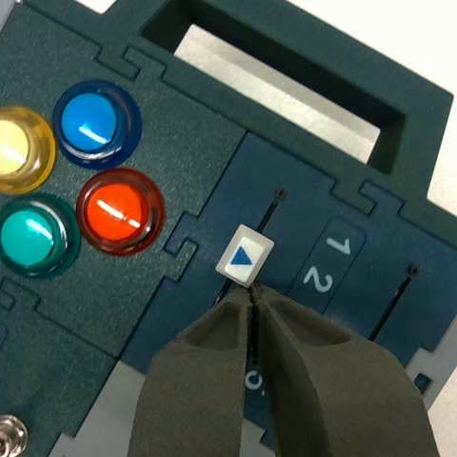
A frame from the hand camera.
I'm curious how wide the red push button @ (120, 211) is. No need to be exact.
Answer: 3 centimeters
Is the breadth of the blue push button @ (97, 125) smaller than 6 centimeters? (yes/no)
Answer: Yes
